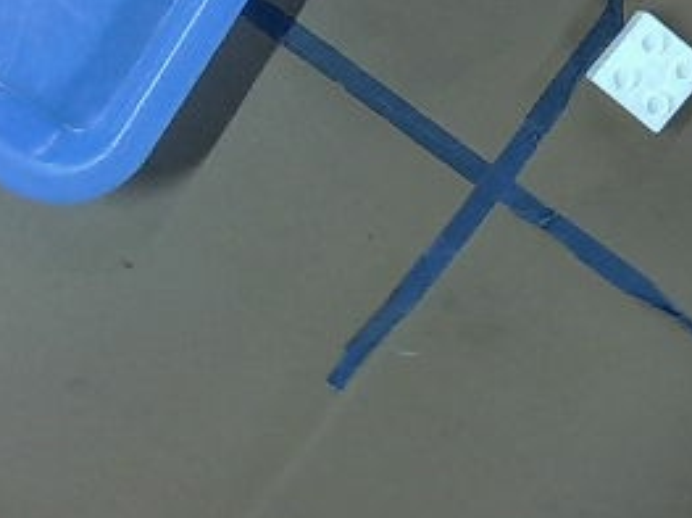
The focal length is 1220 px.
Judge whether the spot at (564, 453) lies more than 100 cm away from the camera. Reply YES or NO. NO
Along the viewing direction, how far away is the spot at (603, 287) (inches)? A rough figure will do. 18
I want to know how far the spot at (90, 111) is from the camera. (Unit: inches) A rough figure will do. 18
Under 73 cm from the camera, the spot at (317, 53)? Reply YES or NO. YES
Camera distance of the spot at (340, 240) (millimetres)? 472
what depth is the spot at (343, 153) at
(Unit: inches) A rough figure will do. 18
